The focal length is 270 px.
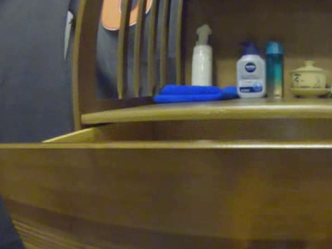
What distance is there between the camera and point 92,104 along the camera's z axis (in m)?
0.378

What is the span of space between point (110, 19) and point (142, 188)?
1.112 m

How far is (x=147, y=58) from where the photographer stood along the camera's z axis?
525 millimetres

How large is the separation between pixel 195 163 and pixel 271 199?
4.3cm

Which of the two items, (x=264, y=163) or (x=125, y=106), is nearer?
(x=264, y=163)

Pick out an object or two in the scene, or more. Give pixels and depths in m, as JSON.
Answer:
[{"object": "blue-and-white bottle", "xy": [251, 73], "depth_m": 0.536}, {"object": "wooden drawer", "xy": [289, 207], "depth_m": 0.115}, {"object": "small ceramic pot", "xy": [310, 77], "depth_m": 0.448}, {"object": "blue cloth", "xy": [193, 94], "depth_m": 0.495}, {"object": "white pump bottle", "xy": [202, 60], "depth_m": 0.581}]

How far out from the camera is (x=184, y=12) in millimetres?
626

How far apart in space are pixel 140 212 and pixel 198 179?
4.7 centimetres

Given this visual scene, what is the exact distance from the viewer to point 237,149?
0.124 meters

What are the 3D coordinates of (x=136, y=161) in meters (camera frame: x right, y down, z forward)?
(-0.018, 0.023, 0.150)

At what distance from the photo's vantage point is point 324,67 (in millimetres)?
504

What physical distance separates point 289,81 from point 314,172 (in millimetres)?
497

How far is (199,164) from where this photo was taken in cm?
13.3

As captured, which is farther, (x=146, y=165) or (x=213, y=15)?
(x=213, y=15)

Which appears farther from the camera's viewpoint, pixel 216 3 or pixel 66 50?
pixel 66 50

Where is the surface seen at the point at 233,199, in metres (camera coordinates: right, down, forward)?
(0.032, 0.044, 0.127)

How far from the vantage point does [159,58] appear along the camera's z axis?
0.569 metres

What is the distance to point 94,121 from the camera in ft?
1.155
